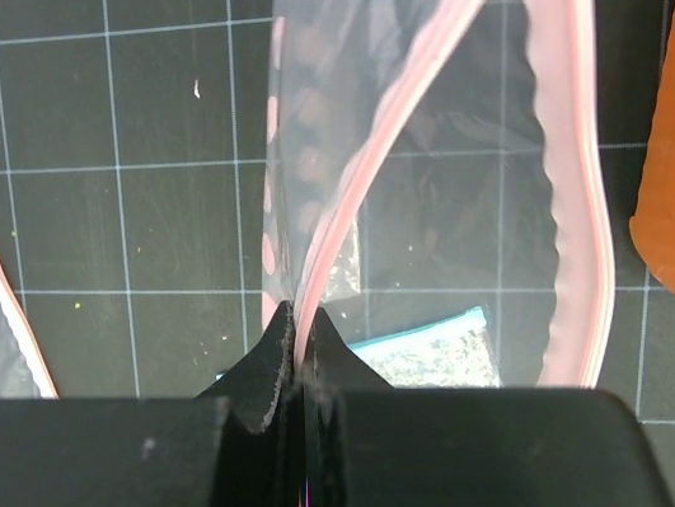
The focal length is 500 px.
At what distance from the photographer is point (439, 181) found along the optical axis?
1.280 ft

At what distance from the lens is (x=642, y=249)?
369 mm

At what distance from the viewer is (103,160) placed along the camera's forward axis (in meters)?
0.412

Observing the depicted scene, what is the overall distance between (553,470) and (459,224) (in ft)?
1.223

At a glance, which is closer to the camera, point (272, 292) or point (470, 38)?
point (470, 38)

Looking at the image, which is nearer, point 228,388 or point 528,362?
point 228,388

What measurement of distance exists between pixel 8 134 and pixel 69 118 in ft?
0.198

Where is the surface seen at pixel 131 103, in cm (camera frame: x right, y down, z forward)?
(-17.0, -12.4, 40.3)

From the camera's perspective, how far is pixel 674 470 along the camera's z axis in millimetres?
408

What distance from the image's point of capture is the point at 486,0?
14.56 inches

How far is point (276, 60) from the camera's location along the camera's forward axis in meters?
0.388

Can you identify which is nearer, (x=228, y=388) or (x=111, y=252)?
(x=228, y=388)

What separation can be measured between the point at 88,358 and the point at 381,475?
47.7 cm

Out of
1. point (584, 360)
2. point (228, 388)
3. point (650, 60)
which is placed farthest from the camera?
point (584, 360)

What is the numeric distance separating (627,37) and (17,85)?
18.99 inches

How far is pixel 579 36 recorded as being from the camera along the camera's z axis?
36.8cm

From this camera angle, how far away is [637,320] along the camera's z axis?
0.392 meters

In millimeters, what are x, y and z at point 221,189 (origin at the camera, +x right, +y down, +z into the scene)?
(-95, -52, 407)

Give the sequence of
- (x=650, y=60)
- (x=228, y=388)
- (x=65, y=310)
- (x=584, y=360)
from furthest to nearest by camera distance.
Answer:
(x=65, y=310) → (x=584, y=360) → (x=650, y=60) → (x=228, y=388)

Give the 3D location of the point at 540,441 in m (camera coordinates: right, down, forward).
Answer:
(0.013, 0.012, 0.033)

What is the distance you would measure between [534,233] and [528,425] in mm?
383

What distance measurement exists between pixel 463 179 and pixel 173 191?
0.235 m

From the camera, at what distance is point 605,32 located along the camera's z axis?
1.194ft
